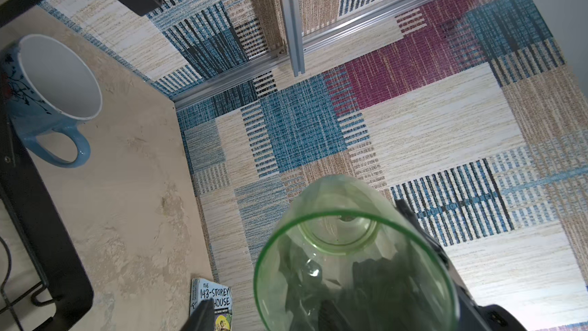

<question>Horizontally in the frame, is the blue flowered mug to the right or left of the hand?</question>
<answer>left</answer>
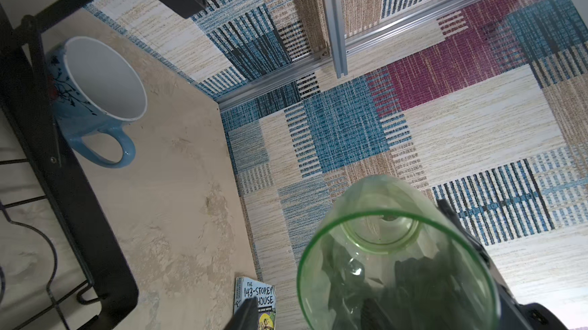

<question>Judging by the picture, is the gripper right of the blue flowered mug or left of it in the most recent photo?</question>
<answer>right</answer>
